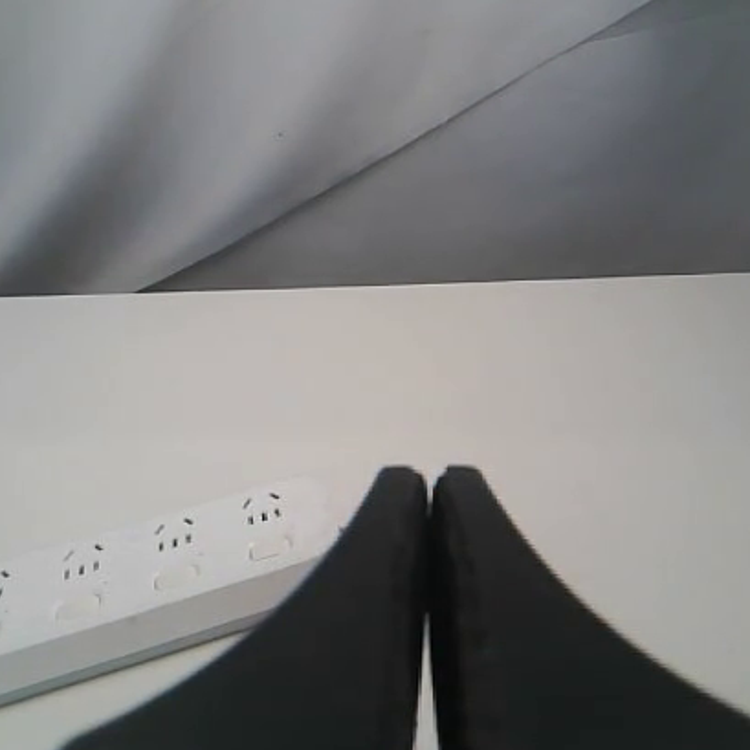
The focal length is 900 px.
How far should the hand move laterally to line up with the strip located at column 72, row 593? Roughly 152 mm to the left for the strip located at column 72, row 593.
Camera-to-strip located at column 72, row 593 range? Close to 405 mm.
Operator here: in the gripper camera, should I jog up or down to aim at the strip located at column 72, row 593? Camera frame says down.
